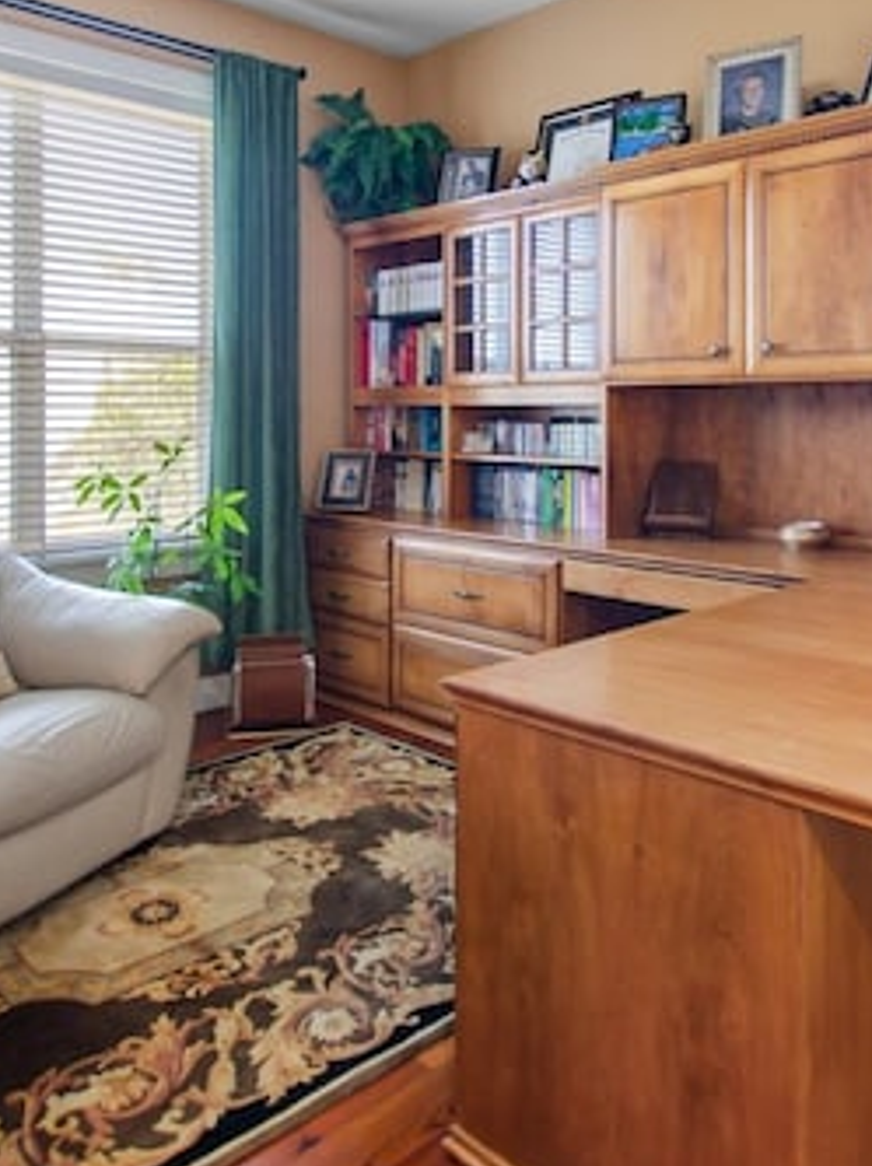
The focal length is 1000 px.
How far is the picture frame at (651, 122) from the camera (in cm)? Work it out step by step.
Endpoints: (613, 126), (689, 126)
Physical span ≈ 27.0 cm
Span in the image = 689 − 613 = 76 px
Depth = focal length × physical span / span in the image = 1000 × 27.0 / 76 = 355.3 cm
